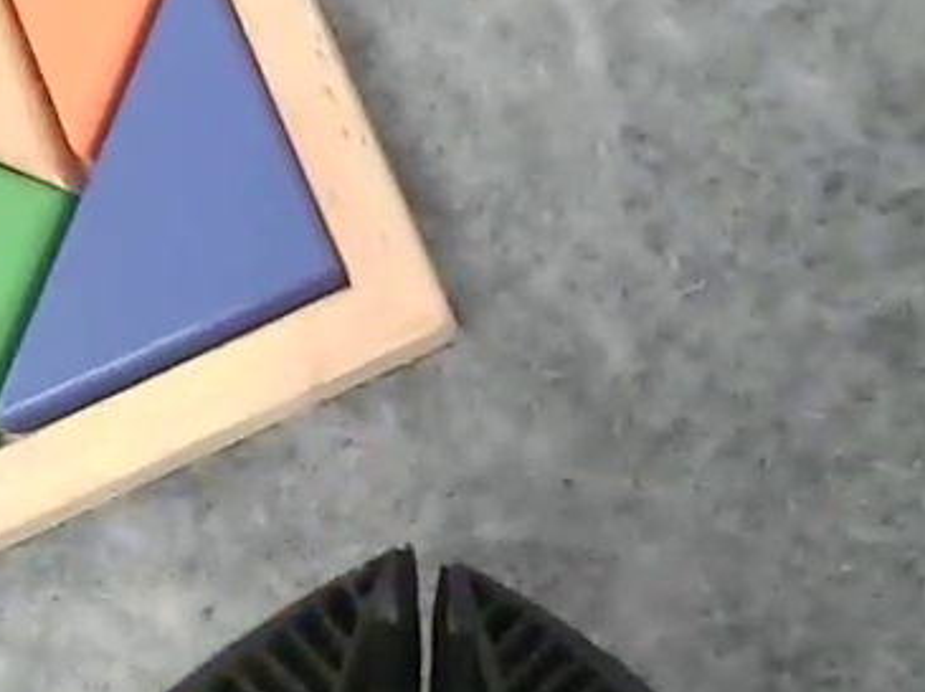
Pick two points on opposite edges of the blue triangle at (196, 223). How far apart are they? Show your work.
Physical size ~ 3.4 cm
Opposite edges: (91, 180), (344, 285)
Apparent size = sqrt((344 - 91)**2 + (285 - 180)**2) = 274 px
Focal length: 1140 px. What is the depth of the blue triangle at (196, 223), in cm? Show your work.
Depth = focal length * physical size / apparent size = 1140 * 3.4 / 274 = 14.1 cm
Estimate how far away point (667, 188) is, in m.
0.140
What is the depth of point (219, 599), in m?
0.143
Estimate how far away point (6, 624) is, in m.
0.146
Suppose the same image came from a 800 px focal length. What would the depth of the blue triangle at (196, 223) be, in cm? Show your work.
Depth = focal length * physical size / apparent size = 800 * 3.4 / 274 = 9.9 cm
